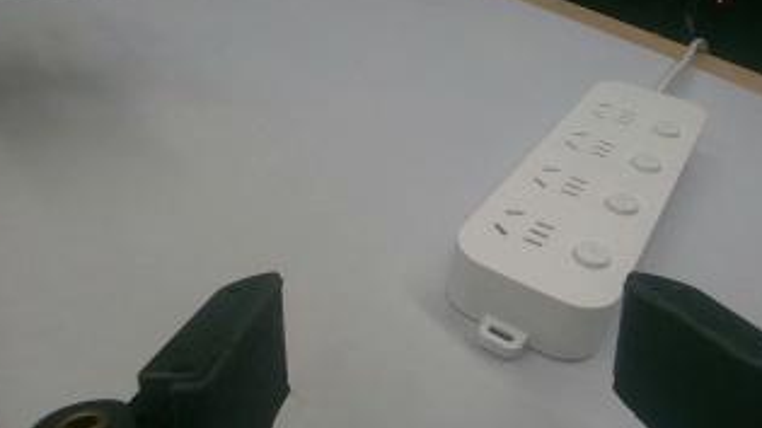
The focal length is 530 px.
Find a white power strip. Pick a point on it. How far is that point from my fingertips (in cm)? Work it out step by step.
Where the fingertips would meet: at (437, 303), depth: about 11.2 cm
White power strip: at (552, 240), depth: about 20.9 cm
Forward = object depth - fingertip depth = 20.9 - 11.2 = 9.7 cm
Right of the fingertips: about 5.4 cm
Down from the fingertips: about -1.9 cm
Distance = sqrt(forward^2 + right^2 + down^2) = sqrt(9.7^2 + 5.4^2 + (-1.9)^2) = 11.3 cm
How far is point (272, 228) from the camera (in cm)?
25.3
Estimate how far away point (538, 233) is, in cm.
21.3
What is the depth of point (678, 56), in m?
0.458
